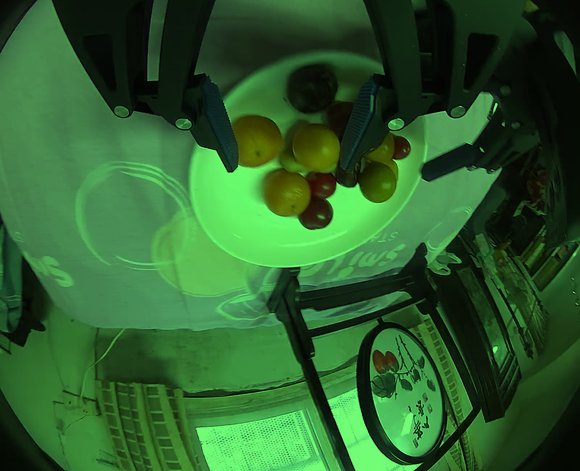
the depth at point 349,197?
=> 10.6 inches
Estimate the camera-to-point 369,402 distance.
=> 8.0 inches
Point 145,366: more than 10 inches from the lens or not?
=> Yes
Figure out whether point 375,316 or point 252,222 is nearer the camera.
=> Point 252,222
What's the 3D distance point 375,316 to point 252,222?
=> 11.5 inches
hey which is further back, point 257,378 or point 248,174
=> Point 257,378
